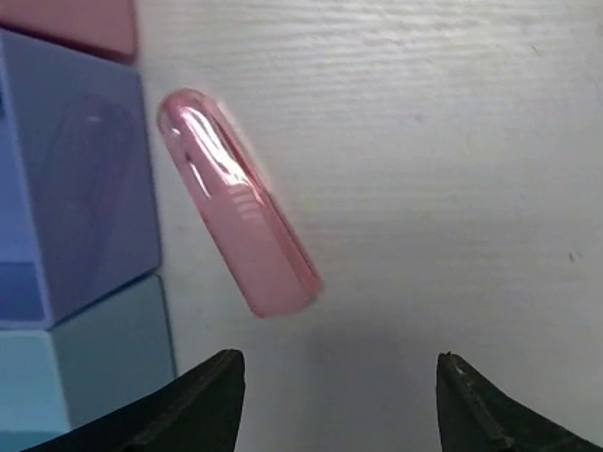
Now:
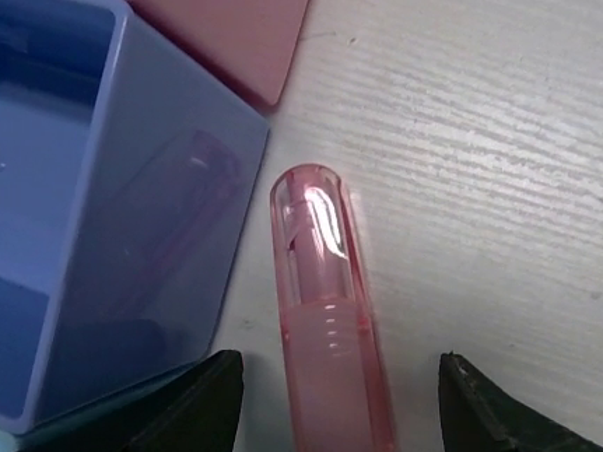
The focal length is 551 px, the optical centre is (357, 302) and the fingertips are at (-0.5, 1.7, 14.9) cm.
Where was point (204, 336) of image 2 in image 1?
[153, 251]
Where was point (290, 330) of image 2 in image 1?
[211, 220]
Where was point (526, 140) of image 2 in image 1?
[329, 15]
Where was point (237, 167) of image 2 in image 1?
[125, 112]
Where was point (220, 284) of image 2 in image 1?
[149, 207]
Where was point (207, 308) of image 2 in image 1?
[148, 228]
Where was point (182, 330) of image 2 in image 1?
[136, 252]
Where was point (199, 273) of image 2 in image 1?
[128, 202]
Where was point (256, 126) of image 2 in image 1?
[126, 75]
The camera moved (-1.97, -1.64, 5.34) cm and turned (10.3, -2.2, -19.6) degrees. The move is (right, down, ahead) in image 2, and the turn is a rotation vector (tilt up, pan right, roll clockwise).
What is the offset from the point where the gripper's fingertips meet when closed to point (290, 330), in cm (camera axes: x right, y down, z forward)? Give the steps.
Same point in image 1: (211, 220)
Lens distortion: small
Corrected for the turn = (211, 220) rotated by (-10.3, 2.2, 19.6) degrees = (254, 279)
Shift in y = 279 - 330 = -51 px
Pixels from centre = 279 - 302 = -23 px
Depth = (focal length × move down - pixels from centre × move ahead) / shift = (551 × (-1.64) - (-23) × 5.34) / (-51) = (-903.64 - (-122.82)) / (-51) = -780.82 / (-51) = 15.3 cm
Right of the camera = (x - centre x) × depth / focal length = (290 - 357) × 15.3 / 551 = -1.9 cm
Down from the camera = (y - centre y) × depth / focal length = (330 - 302) × 15.3 / 551 = 0.8 cm
Offset = (right, down, depth) - fingertips = (-1.9, 0.8, 15.3) - (-0.5, 1.7, 14.9) = (-1.4, -0.9, 0.4) cm
If I closed now, would that point be between the fingertips? maybe
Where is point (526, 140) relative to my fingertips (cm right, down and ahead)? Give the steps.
Same point in image 1: (329, 15)
Lens distortion: small
Corrected for the turn = (329, 15) rotated by (-10.3, 2.2, 19.6) degrees = (426, 139)
Shift in x = 426 - 526 = -100 px
Pixels from centre = 426 - 357 = 69 px
Depth = (focal length × move right - pixels from centre × move ahead) / shift = (551 × (-1.97) - 69 × 5.34) / (-100) = (-1085.47 - 368.46) / (-100) = -1453.93 / (-100) = 14.5 cm
Right of the camera = (x - centre x) × depth / focal length = (526 - 357) × 14.5 / 551 = 4.4 cm
Down from the camera = (y - centre y) × depth / focal length = (140 - 302) × 14.5 / 551 = -4.3 cm
Offset = (right, down, depth) - fingertips = (4.4, -4.3, 14.5) - (-0.5, 1.7, 14.9) = (4.9, -6.0, -0.4) cm
If I closed now, would that point be between the fingertips? no
